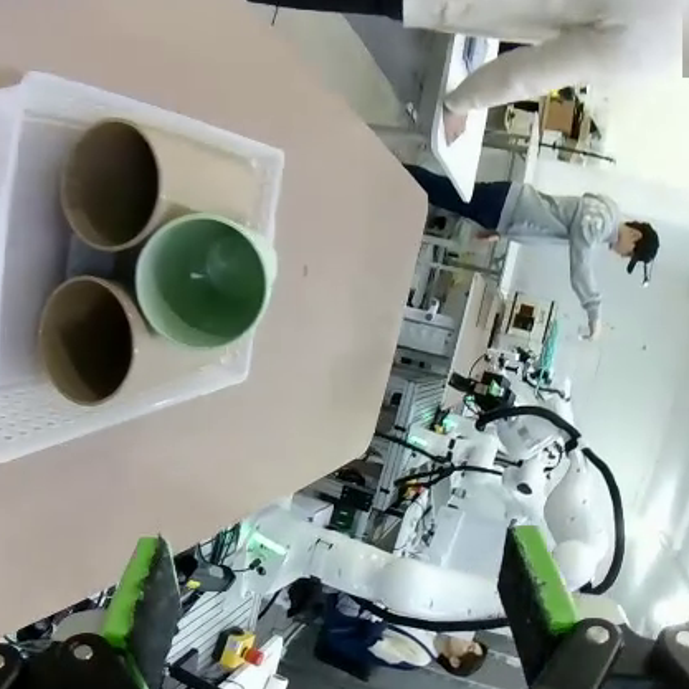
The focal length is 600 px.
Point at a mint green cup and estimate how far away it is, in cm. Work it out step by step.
Location: (207, 270)
Opposite edges: (137, 259), (266, 302)
Apparent size = √((266 − 137)² + (302 − 259)²) = 136 px
Actual size ≈ 8.6 cm
Distance = focal length × actual size ÷ apparent size = 600 × 8.6 ÷ 136 = 37.9 cm
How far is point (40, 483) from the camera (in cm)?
42.6
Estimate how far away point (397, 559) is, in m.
1.158
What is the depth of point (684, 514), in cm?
334.1
